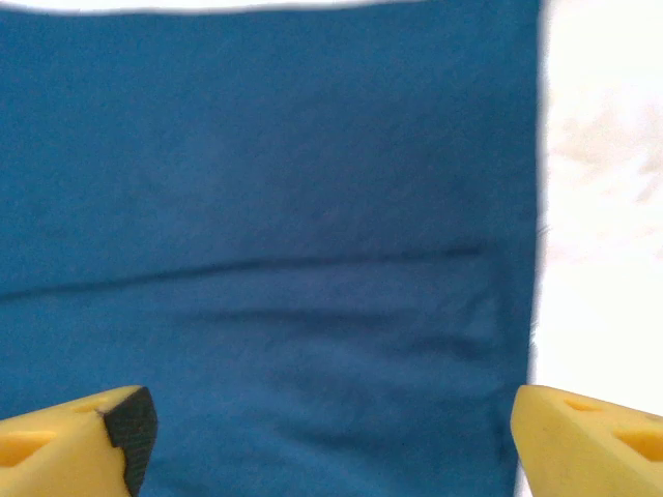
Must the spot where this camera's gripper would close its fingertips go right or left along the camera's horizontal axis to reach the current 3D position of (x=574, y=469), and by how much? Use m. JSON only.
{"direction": "right", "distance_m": 0.042}

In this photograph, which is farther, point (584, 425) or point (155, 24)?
point (155, 24)

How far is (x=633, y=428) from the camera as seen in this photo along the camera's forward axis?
7.0 cm

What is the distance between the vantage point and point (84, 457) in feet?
0.228

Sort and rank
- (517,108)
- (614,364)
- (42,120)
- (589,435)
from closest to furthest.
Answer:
(589,435) → (614,364) → (517,108) → (42,120)

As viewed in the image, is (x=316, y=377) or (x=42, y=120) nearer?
(x=316, y=377)

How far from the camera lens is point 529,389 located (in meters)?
0.087

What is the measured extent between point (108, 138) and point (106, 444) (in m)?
0.221

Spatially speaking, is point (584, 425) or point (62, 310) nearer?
point (584, 425)

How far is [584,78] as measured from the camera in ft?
0.695

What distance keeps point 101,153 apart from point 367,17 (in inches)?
6.98

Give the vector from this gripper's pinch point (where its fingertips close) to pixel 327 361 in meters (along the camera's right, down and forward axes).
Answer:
(-0.003, 0.019, 0.111)

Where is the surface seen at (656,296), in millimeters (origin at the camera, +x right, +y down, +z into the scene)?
(156, 21, 194)

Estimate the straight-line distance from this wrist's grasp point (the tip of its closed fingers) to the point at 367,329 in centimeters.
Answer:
11.4

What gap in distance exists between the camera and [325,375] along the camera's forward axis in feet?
0.668

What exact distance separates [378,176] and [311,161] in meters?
0.038

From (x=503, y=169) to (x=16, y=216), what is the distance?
0.283 meters

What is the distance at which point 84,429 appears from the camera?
0.070 m

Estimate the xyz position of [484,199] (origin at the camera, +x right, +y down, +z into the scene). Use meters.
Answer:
(0.079, -0.028, 0.210)

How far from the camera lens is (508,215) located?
207mm

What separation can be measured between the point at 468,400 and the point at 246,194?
157 mm

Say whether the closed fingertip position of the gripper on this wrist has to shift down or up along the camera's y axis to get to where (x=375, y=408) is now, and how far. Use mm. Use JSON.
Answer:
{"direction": "down", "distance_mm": 41}

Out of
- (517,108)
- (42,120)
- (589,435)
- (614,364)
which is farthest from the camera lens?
(42,120)

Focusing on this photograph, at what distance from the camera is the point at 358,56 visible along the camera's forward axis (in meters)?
0.230

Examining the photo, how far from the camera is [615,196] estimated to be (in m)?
0.202

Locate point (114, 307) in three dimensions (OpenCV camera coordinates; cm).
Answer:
(-12.1, 3.0, 22.6)

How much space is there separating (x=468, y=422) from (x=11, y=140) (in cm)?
31.0
